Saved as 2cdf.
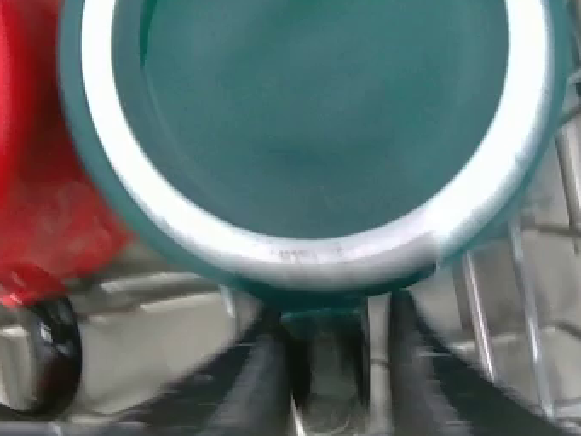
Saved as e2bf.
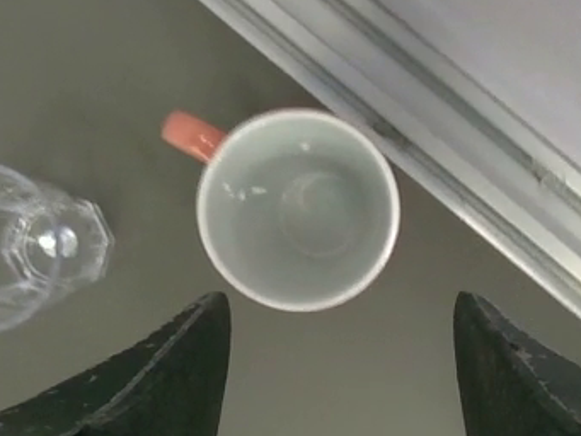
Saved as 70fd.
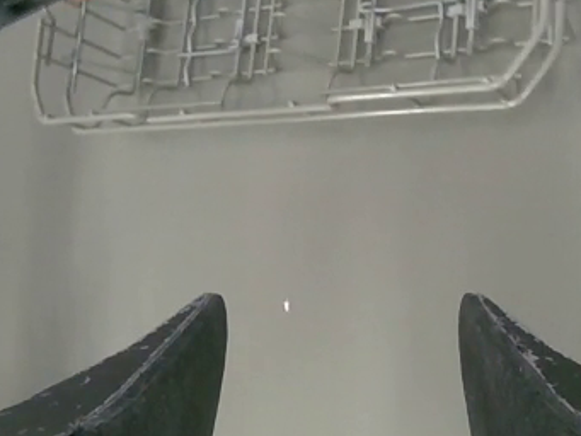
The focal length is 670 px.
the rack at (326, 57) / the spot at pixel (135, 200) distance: 23.3 cm
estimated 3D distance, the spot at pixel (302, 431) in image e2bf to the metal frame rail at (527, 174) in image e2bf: 16.1 cm
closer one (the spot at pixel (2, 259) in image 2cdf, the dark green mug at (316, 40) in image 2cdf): the dark green mug at (316, 40) in image 2cdf
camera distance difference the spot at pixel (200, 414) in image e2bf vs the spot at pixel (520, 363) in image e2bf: 2.3 cm
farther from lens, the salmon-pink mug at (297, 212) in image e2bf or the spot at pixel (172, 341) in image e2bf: the salmon-pink mug at (297, 212) in image e2bf
